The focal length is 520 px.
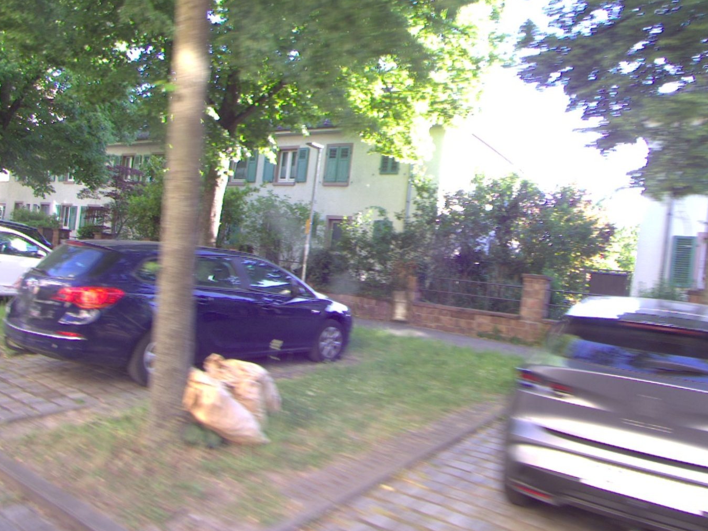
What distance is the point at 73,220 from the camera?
32080 millimetres

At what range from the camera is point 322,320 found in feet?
24.6

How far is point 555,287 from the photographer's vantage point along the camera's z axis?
12414 mm

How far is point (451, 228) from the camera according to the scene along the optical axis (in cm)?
1451

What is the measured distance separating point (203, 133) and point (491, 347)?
8191 millimetres

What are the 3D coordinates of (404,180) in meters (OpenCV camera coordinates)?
(1.83, -2.90, 18.62)

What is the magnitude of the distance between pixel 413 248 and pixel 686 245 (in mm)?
7440

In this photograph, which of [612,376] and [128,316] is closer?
[612,376]

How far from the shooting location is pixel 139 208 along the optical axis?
61.9ft

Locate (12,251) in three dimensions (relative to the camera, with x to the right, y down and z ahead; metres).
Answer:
(-6.39, -0.23, 10.47)

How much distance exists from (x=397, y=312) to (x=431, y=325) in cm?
94

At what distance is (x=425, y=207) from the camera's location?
15406 mm

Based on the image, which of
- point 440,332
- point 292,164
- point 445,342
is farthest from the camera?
point 292,164

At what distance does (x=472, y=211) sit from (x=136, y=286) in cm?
948

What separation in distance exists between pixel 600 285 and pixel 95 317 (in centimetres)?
1328

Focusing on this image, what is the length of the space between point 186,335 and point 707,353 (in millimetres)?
3193

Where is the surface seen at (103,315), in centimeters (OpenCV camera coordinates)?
(-236, 47, 517)

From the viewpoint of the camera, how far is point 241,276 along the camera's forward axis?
6.58m

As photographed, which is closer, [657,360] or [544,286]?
[657,360]

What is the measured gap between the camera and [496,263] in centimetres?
1609

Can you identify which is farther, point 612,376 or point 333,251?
point 333,251

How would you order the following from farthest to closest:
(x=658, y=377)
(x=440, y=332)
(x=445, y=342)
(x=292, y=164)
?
(x=292, y=164) → (x=440, y=332) → (x=445, y=342) → (x=658, y=377)

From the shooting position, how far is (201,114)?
3.64 metres
